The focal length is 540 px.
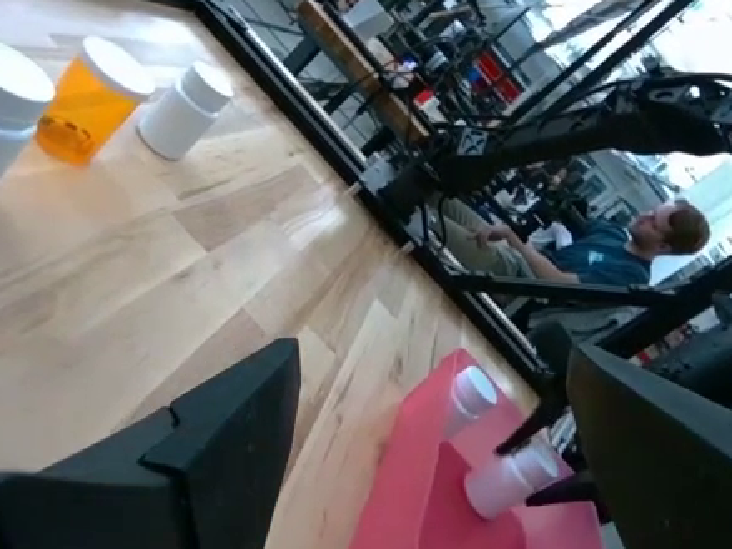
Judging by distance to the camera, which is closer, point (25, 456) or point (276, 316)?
point (25, 456)

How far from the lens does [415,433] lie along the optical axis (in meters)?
0.368

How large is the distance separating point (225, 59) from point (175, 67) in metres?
0.148

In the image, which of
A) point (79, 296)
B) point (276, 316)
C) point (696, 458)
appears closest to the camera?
point (696, 458)

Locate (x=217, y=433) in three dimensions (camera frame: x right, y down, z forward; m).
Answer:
(-0.019, 0.020, 0.068)

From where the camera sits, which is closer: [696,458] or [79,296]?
[696,458]

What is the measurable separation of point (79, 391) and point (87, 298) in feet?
0.185

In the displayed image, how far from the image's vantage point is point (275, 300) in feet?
1.373

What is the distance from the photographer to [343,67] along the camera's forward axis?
1.725 metres

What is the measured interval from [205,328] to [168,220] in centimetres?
9.2

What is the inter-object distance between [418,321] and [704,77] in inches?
14.61

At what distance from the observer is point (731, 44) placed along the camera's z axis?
419.3 centimetres

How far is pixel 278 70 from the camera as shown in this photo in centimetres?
77.2

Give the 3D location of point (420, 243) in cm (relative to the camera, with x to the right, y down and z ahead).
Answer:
(7.6, -4.3, 75.1)

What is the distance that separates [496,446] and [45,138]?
0.393 metres

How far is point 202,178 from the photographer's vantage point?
45.4cm

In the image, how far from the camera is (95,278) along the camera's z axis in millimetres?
298

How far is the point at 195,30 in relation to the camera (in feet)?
2.214

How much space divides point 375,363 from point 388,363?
2.3 centimetres

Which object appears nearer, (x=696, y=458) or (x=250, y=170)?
(x=696, y=458)

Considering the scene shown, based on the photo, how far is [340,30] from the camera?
1783 mm

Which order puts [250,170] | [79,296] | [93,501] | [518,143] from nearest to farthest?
[93,501]
[79,296]
[250,170]
[518,143]

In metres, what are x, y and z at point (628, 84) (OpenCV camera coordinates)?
(0.266, -0.193, 0.530)
